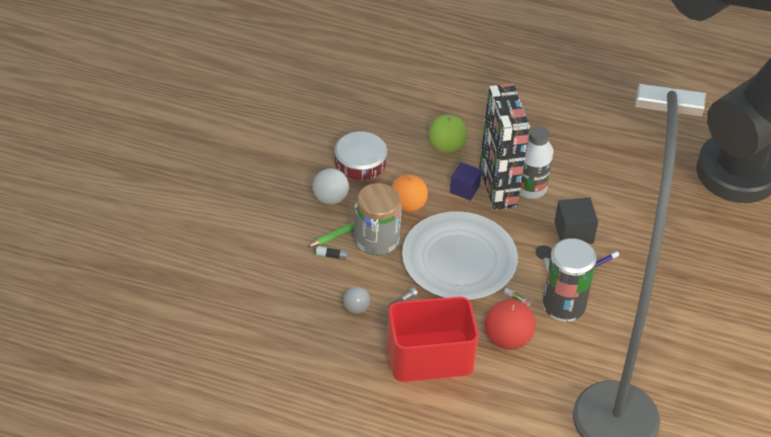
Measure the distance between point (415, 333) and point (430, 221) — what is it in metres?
0.216

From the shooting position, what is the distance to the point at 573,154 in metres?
2.553

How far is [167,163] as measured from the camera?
8.214ft

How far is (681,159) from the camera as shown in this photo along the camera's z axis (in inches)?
100.54

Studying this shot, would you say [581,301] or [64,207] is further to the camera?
[64,207]

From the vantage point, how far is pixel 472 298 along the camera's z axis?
7.618ft

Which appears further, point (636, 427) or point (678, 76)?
point (678, 76)

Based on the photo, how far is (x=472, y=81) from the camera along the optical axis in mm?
2660

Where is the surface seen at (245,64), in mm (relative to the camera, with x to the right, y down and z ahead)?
(-241, -266, 2667)

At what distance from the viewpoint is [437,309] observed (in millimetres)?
2251

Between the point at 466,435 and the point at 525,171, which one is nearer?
the point at 466,435

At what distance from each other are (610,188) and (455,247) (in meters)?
0.290

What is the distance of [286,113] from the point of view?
8.500 ft

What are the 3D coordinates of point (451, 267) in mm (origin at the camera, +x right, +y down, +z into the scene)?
(101, 75, 2375)

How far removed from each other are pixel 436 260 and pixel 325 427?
0.349 metres

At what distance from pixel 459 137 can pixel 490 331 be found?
39.4 cm

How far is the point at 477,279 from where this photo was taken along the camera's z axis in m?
2.361
